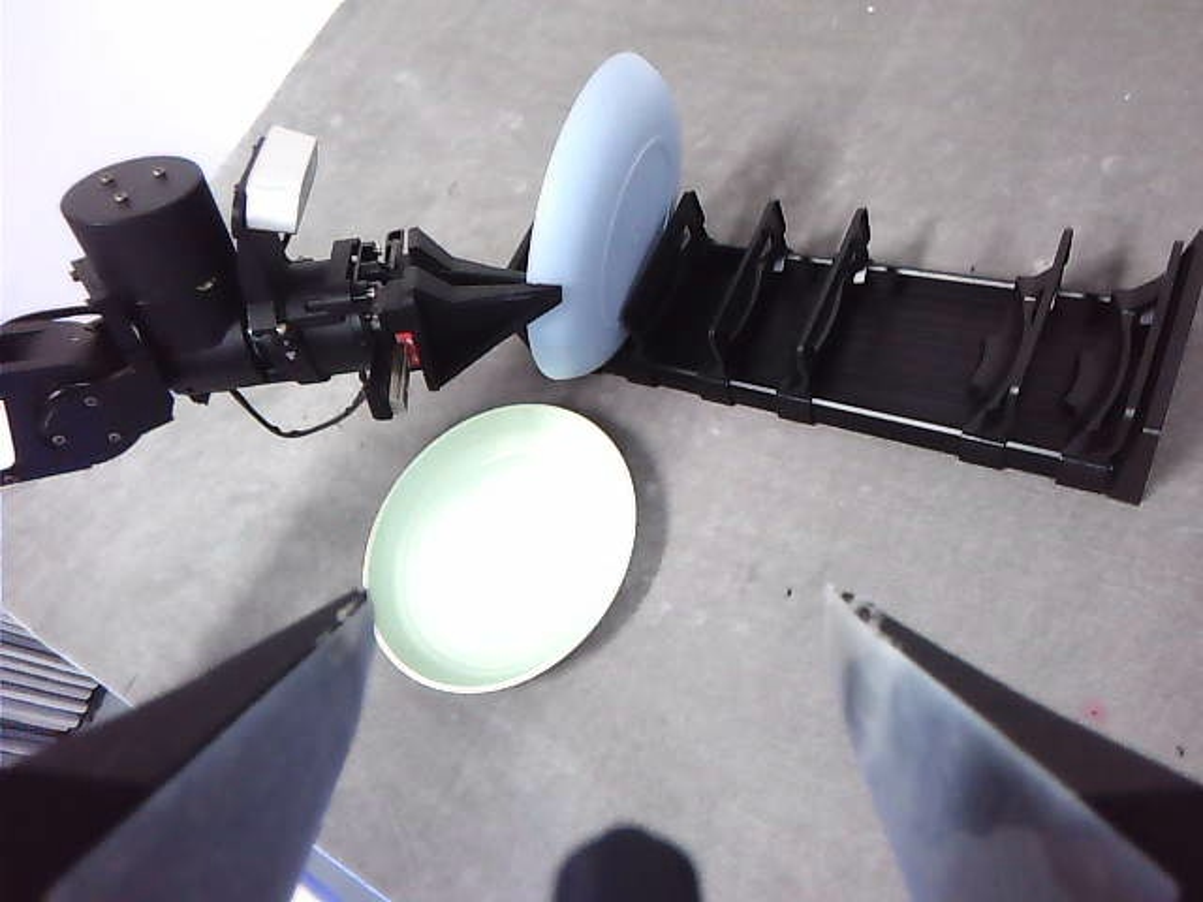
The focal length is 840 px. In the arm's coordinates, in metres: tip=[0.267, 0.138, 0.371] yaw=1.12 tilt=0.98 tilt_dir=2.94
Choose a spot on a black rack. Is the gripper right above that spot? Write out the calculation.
Black rack: pixel (1025, 374)
Spot straight below the gripper: (857, 867)
Gap right in the picture ≈ 0.124 m
Gap up in the picture ≈ 0.220 m
Picture right, in the arm's axes = (cos(yaw), sin(yaw)) = (cos(1.12), sin(1.12)) = (0.436, 0.900)
Picture up, in the arm's axes = (-sin(yaw), cos(yaw)) = (-0.900, 0.436)
Move = gap right · picture right + gap up · picture up = 0.124 · (0.436, 0.900) + 0.220 · (-0.900, 0.436) = (-0.144, 0.208) m
New position = tip + move = (0.267, 0.138) + (-0.144, 0.208) = (0.123, 0.346) m
Distance to move = √((-0.144)² + 0.208²) = 0.253 m
Lined up (within 0.02 m)? 0.253 ≥ 0.02, so no
